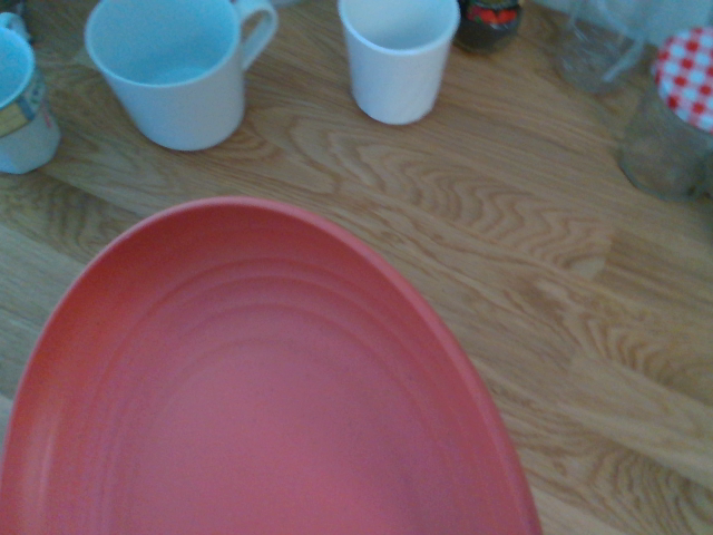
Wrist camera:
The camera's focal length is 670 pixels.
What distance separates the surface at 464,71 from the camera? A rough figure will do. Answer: That's 531 millimetres.
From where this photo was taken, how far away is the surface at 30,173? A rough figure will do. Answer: The depth is 494 millimetres.
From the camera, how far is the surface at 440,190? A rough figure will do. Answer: Around 485 millimetres.
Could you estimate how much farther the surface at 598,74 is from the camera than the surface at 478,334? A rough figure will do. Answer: The surface at 598,74 sits 71 millimetres further back.
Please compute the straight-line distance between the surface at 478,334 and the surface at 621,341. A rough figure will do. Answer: My estimate is 90 millimetres.
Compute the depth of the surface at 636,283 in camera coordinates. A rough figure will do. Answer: 452 millimetres.
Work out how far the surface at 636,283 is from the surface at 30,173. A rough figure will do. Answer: Close to 432 millimetres.
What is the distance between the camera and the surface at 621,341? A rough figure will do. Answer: Approximately 435 millimetres.
